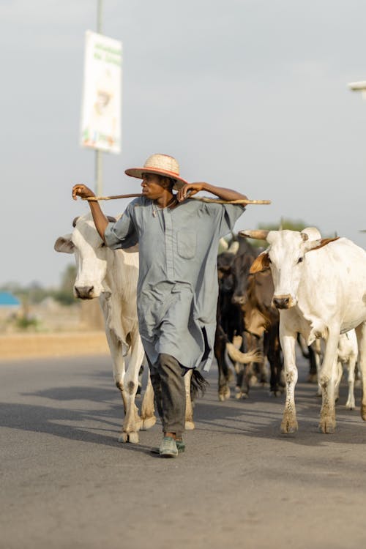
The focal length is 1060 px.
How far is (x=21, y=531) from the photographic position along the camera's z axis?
5430mm

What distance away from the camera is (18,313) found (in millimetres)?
43812

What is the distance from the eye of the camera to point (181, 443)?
8312 mm

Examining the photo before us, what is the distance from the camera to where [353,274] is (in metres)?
10.7

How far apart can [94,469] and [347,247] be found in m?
4.72

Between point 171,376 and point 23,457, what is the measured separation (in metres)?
1.31

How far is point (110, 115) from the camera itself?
26516 millimetres

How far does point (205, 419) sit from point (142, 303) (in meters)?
3.20

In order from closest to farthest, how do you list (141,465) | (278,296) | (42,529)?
(42,529), (141,465), (278,296)

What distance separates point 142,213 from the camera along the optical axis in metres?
8.46

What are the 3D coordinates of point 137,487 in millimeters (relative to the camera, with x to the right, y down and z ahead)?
(-283, 1337, 6645)

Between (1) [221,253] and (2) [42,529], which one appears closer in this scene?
(2) [42,529]

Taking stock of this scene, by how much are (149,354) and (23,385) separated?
7.90m

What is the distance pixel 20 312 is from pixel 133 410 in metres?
33.1

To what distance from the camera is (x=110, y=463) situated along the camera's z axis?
7.75 metres

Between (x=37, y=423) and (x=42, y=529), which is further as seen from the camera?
(x=37, y=423)

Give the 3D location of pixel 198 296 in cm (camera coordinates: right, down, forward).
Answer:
(12, 18, 839)

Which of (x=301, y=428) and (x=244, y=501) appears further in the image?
(x=301, y=428)

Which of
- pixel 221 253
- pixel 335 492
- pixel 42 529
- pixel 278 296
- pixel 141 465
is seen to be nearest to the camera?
pixel 42 529

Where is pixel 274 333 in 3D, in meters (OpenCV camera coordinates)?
(1.26, 0.81, 14.51)

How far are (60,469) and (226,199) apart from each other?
8.24 ft

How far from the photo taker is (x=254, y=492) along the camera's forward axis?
6441 millimetres

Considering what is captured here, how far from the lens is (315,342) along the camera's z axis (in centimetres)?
1430
